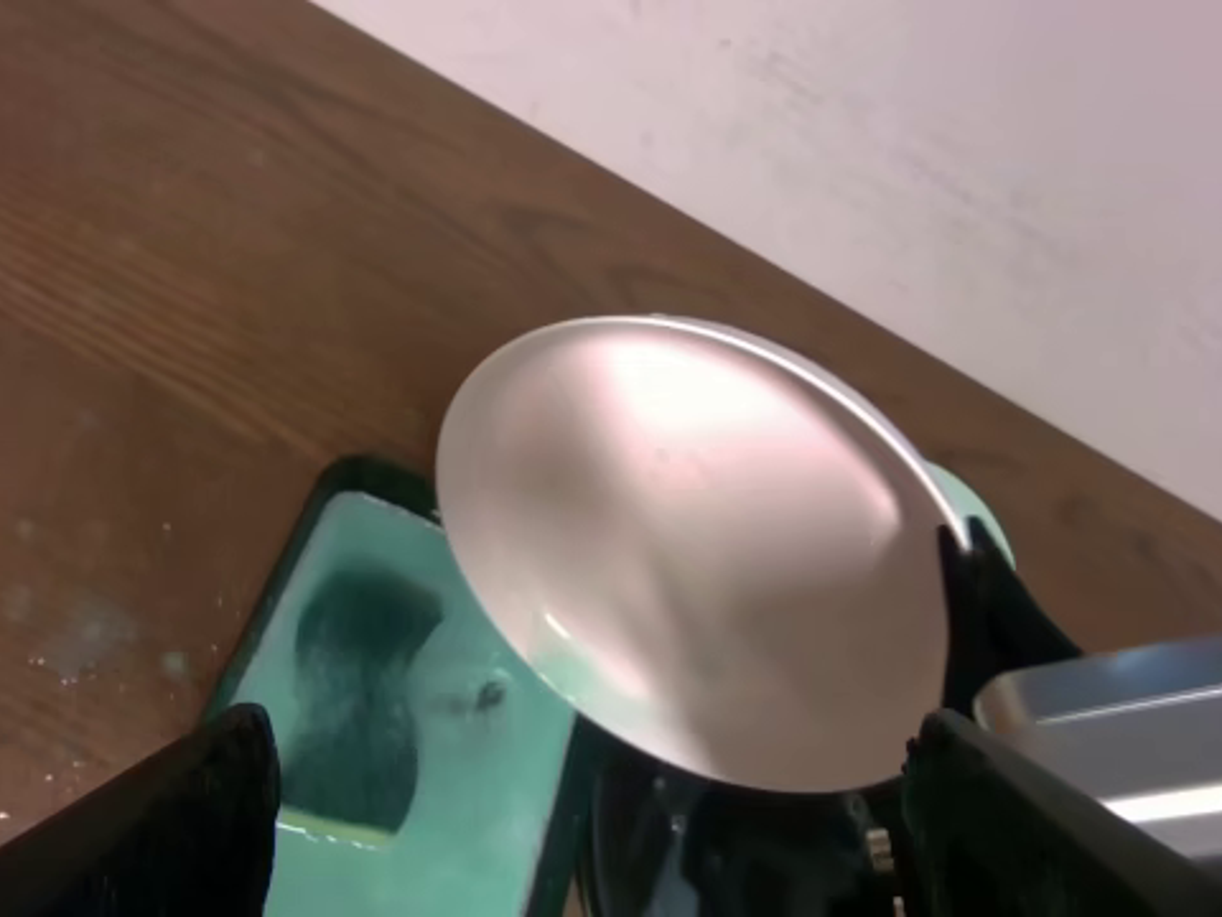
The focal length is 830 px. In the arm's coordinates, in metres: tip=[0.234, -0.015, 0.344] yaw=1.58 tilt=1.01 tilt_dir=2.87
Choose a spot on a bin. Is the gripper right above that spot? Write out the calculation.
Bin: pixel (360, 635)
Going straight down, the gripper lands at: (283, 864)
Offset right in the image ~ 0.019 m
Offset up in the image ~ 0.110 m
Image right, in the arm's axes = (cos(yaw), sin(yaw)) = (cos(1.58), sin(1.58)) = (-0.009, 1.000)
Image up, in the arm's axes = (-sin(yaw), cos(yaw)) = (-1.000, -0.009)
Move = offset right * image right + offset up * image up = 0.019 * (-0.009, 1.000) + 0.110 * (-1.000, -0.009) = (-0.110, 0.018) m
New position = tip + move = (0.234, -0.015) + (-0.110, 0.018) = (0.124, 0.003) m
Distance to move = sqrt((-0.110)**2 + 0.018**2) = 0.111 m
Lined up (within 0.02 m)? 0.111 >= 0.02, so no
